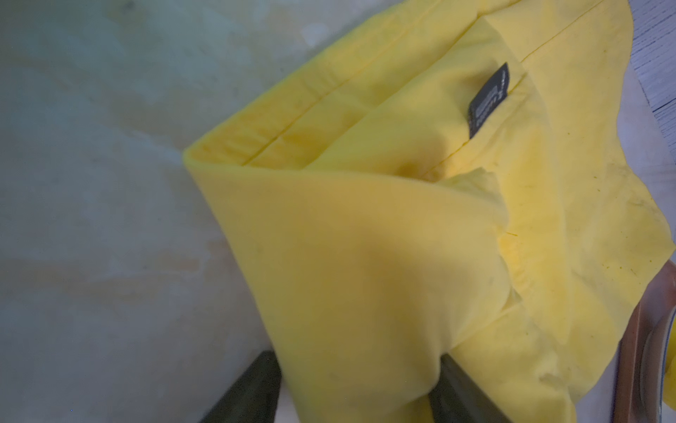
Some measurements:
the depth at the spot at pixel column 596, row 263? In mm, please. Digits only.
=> 207
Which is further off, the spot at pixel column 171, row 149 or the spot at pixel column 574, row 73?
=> spot at pixel column 574, row 73
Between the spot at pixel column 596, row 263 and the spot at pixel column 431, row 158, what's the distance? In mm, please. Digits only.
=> 221
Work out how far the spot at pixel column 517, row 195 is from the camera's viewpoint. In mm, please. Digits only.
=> 139
